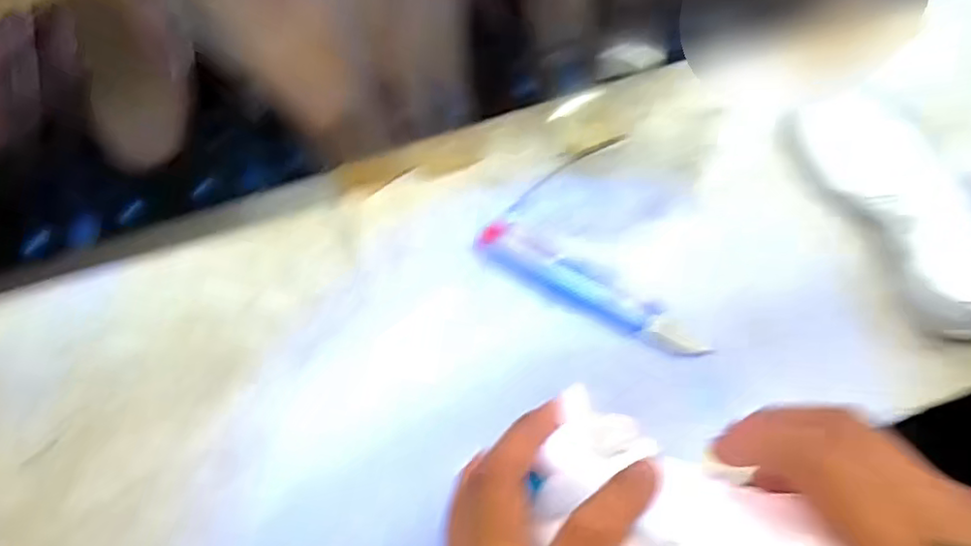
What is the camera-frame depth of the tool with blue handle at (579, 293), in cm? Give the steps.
Edges: (480, 231), (707, 353)
Real span across the line of sight ≈ 17.1 cm
Apparent span = √((707 - 480)² + (353 - 231)²) = 258 px
Focal length ≈ 630 px
Distance from the camera = focal length · real span / apparent span = 630 · 17.1 / 258 = 41.8 cm
